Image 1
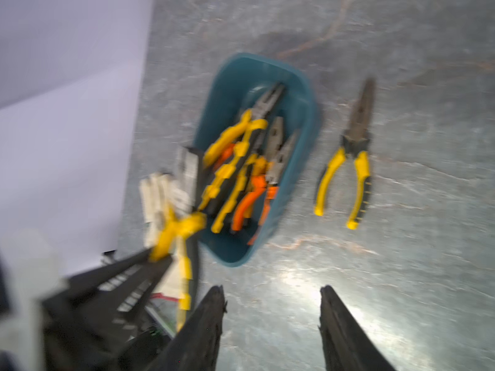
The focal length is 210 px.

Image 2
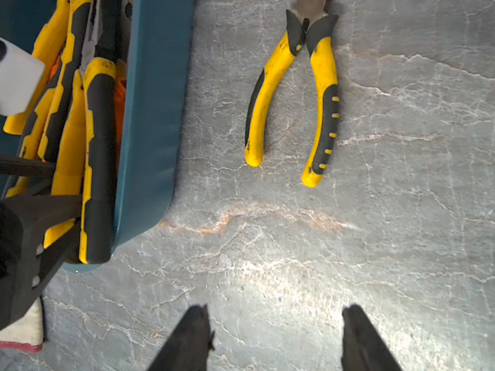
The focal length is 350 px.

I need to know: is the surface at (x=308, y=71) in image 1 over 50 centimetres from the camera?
no
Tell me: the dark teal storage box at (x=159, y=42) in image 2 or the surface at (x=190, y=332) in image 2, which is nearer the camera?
I'd say the surface at (x=190, y=332) in image 2.
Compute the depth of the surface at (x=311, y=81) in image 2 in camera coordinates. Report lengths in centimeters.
About 21.8 centimetres.
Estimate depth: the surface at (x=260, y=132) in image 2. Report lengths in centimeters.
It's about 22.8 centimetres away.
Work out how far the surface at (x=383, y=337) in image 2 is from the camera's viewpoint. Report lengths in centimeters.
The surface at (x=383, y=337) in image 2 sits about 22.3 centimetres away.
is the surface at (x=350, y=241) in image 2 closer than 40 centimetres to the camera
yes
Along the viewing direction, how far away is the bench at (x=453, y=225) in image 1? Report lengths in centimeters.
18.5 centimetres or so.
